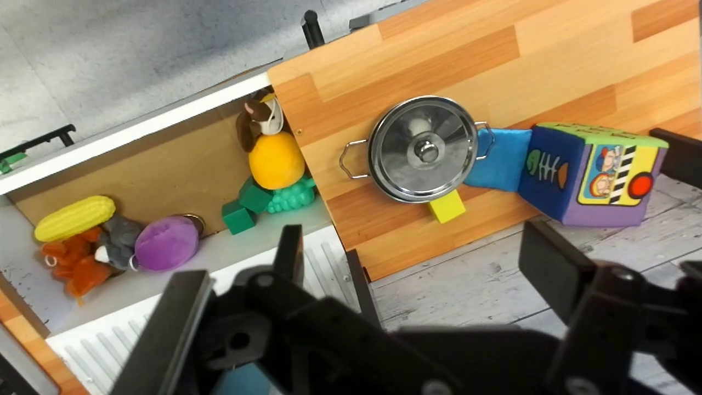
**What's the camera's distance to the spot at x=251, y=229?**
48.3 cm

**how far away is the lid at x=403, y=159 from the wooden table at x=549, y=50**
16.8 cm

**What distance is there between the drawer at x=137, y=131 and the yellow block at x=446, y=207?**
32.1 cm

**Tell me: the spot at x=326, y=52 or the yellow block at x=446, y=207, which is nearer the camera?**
the spot at x=326, y=52

